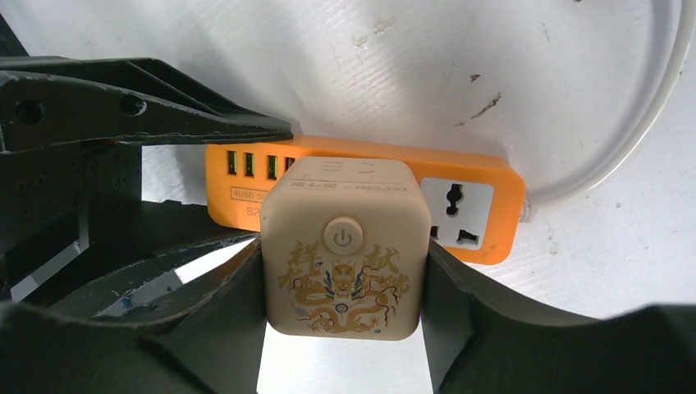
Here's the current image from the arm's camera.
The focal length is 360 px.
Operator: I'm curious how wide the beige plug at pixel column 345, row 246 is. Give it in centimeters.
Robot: about 5.3 centimeters
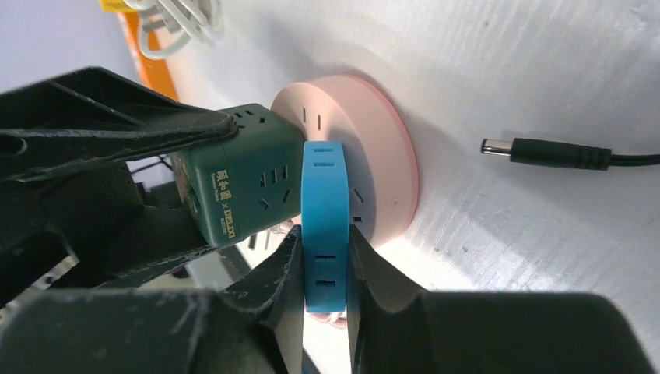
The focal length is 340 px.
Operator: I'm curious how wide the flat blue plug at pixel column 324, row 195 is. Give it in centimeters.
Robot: about 1.6 centimeters
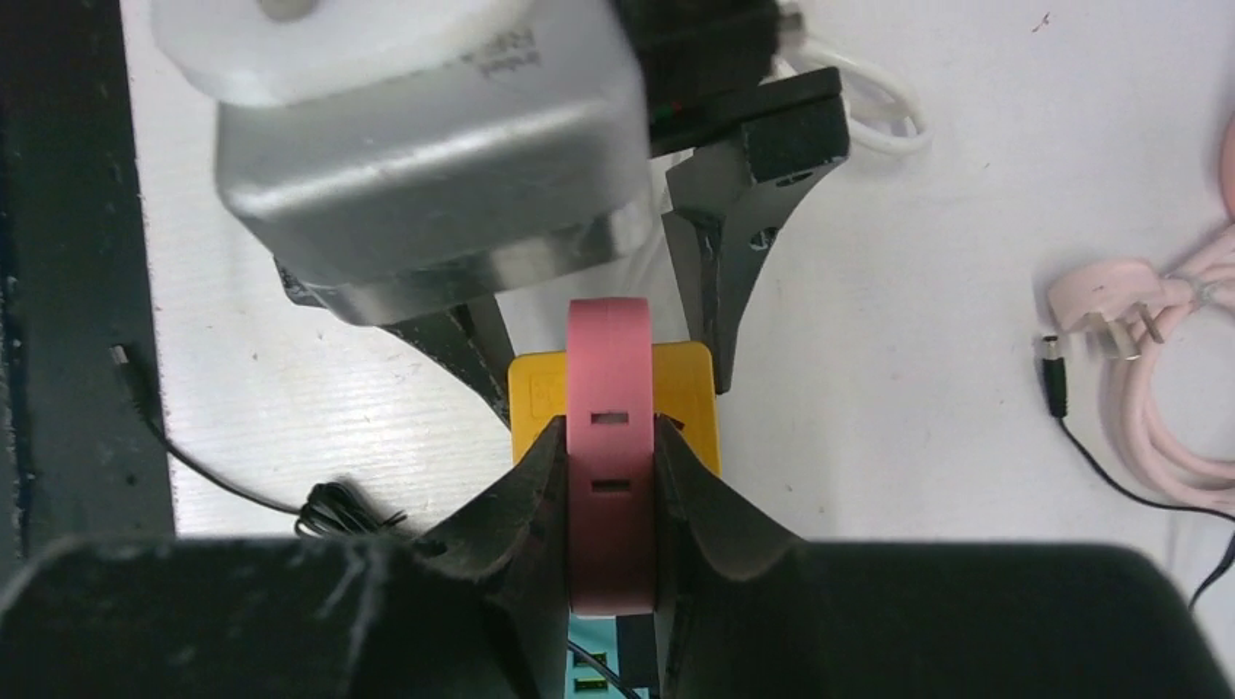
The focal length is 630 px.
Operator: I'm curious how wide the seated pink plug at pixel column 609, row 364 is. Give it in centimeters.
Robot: about 1.5 centimeters
